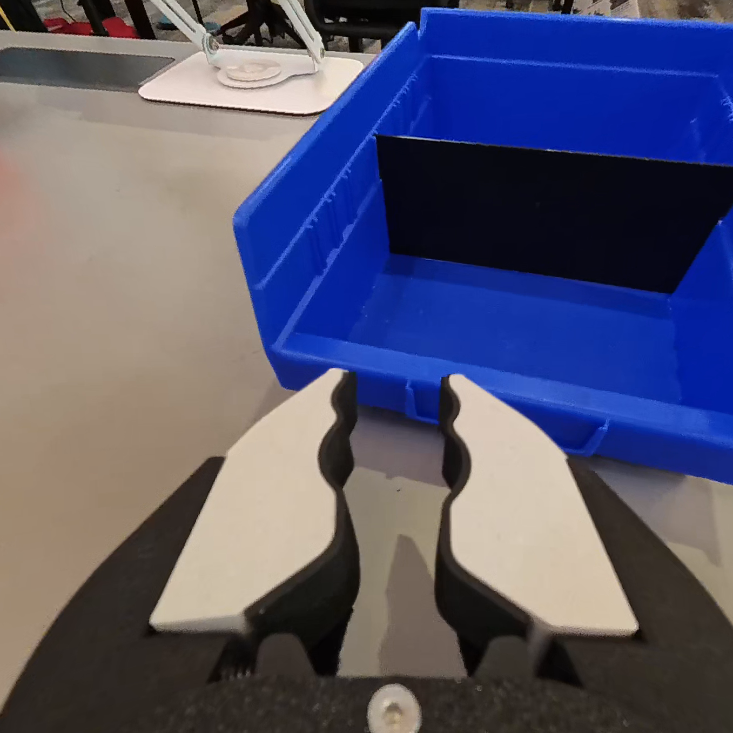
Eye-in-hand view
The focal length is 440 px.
From this vantage point, how far off is the surface at (x=354, y=326) in centimetres? Number only.
26.8
Give me the range from the camera to the surface at (x=0, y=174). I need it in centimetres. Number only.
43.5
Camera distance of the surface at (x=11, y=249) in centimetres? Number only.
35.2
Depth-wise, the surface at (x=315, y=348) or the surface at (x=472, y=331): which comes first?
surface at (x=315, y=348)
So how far away from us is the surface at (x=100, y=496) in this picture in centimetres? Number only.
20.7
I'm checking: the surface at (x=220, y=237) further than 68 centimeters from the camera? (yes/no)
No
Give the 3D distance separating the surface at (x=100, y=496) and the surface at (x=220, y=237). I need it in centimetres. Number only.
21.0
